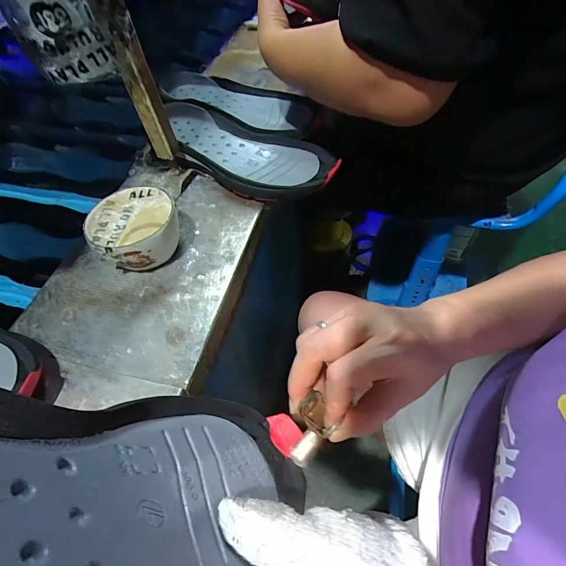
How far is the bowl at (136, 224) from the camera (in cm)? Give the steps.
Endpoints: (83, 228), (179, 228)
True size ≈ 12.3 cm
Size in pixels = 179 - 83 = 96 px
Focal length ≈ 350 px
Distance from the camera = focal length · true size / size in pixels = 350 · 12.3 / 96 = 44.8 cm
